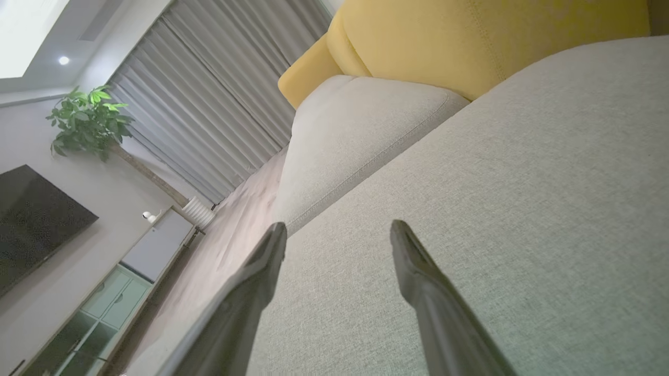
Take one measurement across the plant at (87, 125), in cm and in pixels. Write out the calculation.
True span ≈ 74.6 cm
Endpoints: (58, 153), (113, 102)
Span in pixels = √((113 − 58)² + (153 − 102)²) = 75 px
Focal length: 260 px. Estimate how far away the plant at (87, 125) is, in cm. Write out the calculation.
Distance from the camera = focal length × true span ÷ span in pixels = 260 × 74.6 ÷ 75 = 258.6 cm
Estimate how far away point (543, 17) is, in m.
0.393
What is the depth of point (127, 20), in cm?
282.3
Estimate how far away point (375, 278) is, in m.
0.234
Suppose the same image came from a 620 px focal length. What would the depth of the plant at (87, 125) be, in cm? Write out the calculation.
Distance from the camera = focal length × true span ÷ span in pixels = 620 × 74.6 ÷ 75 = 616.7 cm
